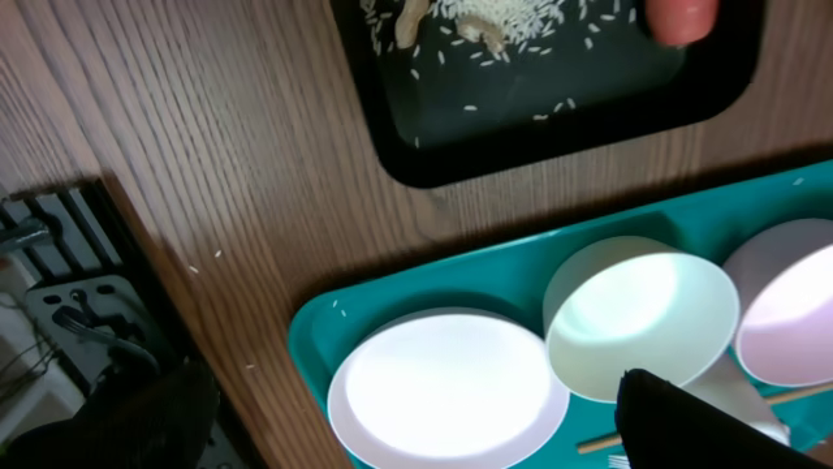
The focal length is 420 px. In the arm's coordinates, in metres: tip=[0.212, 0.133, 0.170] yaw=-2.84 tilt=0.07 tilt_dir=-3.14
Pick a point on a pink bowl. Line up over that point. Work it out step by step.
Pink bowl: pixel (778, 267)
Spot straight below the gripper: (400, 173)
Gap right in the image ≈ 0.225 m
Gap up in the image ≈ -0.054 m
Image right, in the arm's axes = (cos(yaw), sin(yaw)) = (cos(-2.84), sin(-2.84)) = (-0.955, -0.297)
Image up, in the arm's axes = (-sin(yaw), cos(yaw)) = (0.297, -0.955)
Move = gap right × image right + gap up × image up = 0.225 × (-0.955, -0.297) + (-0.054) × (0.297, -0.955) = (-0.231, -0.015) m
New position = tip + move = (0.212, 0.133) + (-0.231, -0.015) = (-0.019, 0.118) m
Distance to move = √((-0.231)² + (-0.015)²) = 0.231 m
Lined up before the move (within 0.02 m)? 0.231 ≥ 0.02, so no
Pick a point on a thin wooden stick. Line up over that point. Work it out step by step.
Thin wooden stick: pixel (608, 440)
Spot straight below the gripper: (400, 173)
Gap right in the image ≈ 0.189 m
Gap up in the image ≈ -0.265 m
Image right, in the arm's axes = (cos(yaw), sin(yaw)) = (cos(-2.84), sin(-2.84)) = (-0.955, -0.297)
Image up, in the arm's axes = (-sin(yaw), cos(yaw)) = (0.297, -0.955)
Move = gap right × image right + gap up × image up = 0.189 × (-0.955, -0.297) + (-0.265) × (0.297, -0.955) = (-0.259, 0.197) m
New position = tip + move = (0.212, 0.133) + (-0.259, 0.197) = (-0.047, 0.330) m
Distance to move = √((-0.259)² + 0.197²) = 0.325 m
Lined up before the move (within 0.02 m)? 0.325 ≥ 0.02, so no
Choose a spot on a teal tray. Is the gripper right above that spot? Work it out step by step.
Teal tray: pixel (704, 222)
Spot straight below the gripper: (400, 173)
Gap right in the image ≈ 0.205 m
Gap up in the image ≈ -0.045 m
Image right, in the arm's axes = (cos(yaw), sin(yaw)) = (cos(-2.84), sin(-2.84)) = (-0.955, -0.297)
Image up, in the arm's axes = (-sin(yaw), cos(yaw)) = (0.297, -0.955)
Move = gap right × image right + gap up × image up = 0.205 × (-0.955, -0.297) + (-0.045) × (0.297, -0.955) = (-0.209, -0.018) m
New position = tip + move = (0.212, 0.133) + (-0.209, -0.018) = (0.003, 0.115) m
Distance to move = √((-0.209)² + (-0.018)²) = 0.210 m
Lined up (within 0.02 m)? 0.210 ≥ 0.02, so no
